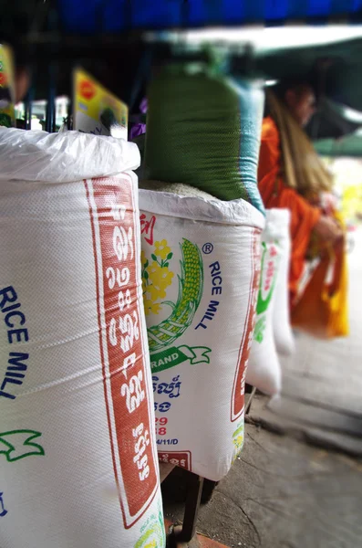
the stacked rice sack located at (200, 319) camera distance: 1.402 meters.
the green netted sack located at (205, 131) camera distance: 1.318 meters.
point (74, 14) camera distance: 0.986 meters.
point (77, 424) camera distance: 1.155 meters.
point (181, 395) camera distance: 1.462 meters.
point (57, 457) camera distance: 1.147 meters.
